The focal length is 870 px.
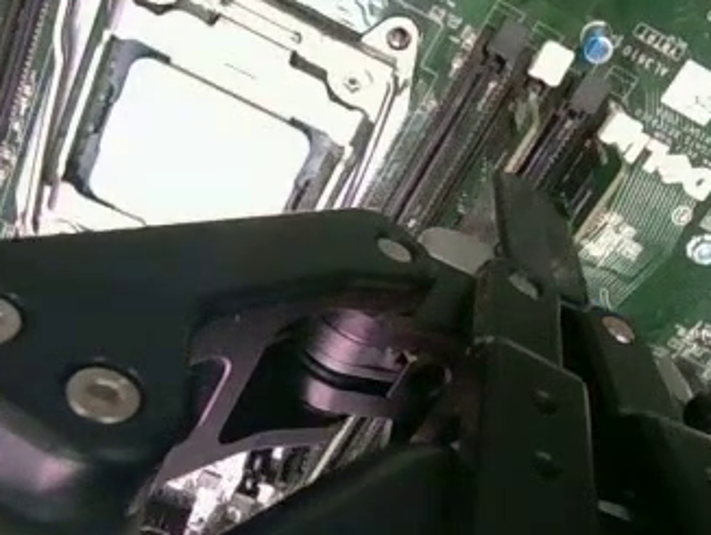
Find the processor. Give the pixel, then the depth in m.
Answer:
(210,149), 0.204 m

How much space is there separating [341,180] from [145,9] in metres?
0.06

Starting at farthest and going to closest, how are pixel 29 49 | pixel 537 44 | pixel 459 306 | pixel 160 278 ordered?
pixel 29 49, pixel 537 44, pixel 459 306, pixel 160 278

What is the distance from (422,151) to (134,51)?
0.07 meters

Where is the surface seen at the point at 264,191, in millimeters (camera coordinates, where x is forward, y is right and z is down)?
(209, -21, -18)

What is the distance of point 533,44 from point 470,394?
0.11 meters

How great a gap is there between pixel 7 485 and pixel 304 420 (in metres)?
0.04

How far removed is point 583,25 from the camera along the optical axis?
0.19 metres

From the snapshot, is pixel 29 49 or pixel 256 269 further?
pixel 29 49

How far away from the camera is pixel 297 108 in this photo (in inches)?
7.78

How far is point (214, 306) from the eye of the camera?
9.3cm

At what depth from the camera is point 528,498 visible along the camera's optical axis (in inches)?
3.11

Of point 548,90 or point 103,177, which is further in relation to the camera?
point 103,177

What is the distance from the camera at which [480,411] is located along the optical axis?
0.09 meters

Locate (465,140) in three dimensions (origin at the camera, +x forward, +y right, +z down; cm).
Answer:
(20.2, 2.6, -3.0)

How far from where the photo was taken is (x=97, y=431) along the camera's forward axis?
2.86 inches

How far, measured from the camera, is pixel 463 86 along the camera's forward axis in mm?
196

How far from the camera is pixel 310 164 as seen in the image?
0.21 metres
